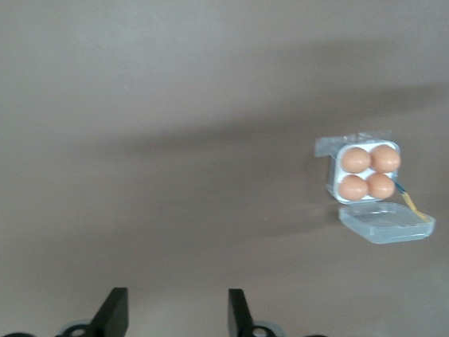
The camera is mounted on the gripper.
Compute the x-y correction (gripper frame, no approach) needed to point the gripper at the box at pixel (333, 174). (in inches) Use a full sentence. The in-plane displacement from the gripper axis to the box at pixel (333, 174) amounts to 9 in right and 2 in up.
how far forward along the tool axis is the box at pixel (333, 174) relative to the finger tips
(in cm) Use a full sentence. The remaining forward travel before the fingers are even with the box at pixel (333, 174) is 34 cm.
